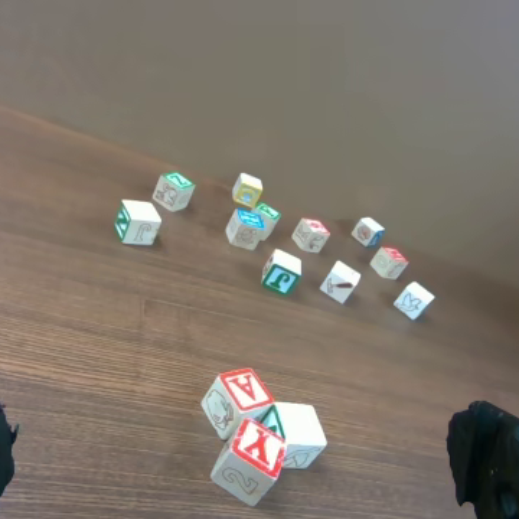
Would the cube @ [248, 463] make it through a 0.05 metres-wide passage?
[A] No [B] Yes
[B]
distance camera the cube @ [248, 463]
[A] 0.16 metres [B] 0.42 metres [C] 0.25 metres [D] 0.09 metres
[C]
